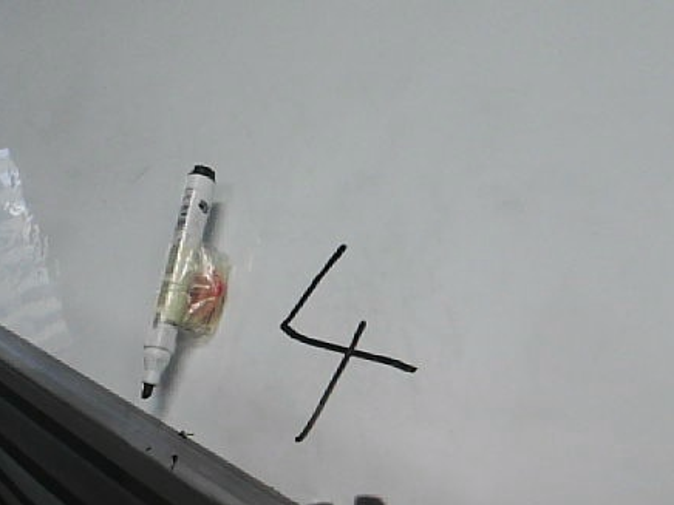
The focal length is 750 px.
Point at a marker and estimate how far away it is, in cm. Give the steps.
Pixel: (189, 235)
Edge pixels: (148, 397), (207, 167)
Size in the image = √((207 - 148)² + (397 - 167)²) = 237 px
Physical size ≈ 13.0 cm
Distance = focal length × physical size / size in the image = 750 × 13.0 / 237 = 41.1 cm
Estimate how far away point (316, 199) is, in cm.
39.0
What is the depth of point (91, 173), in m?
0.52
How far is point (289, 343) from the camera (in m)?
0.36
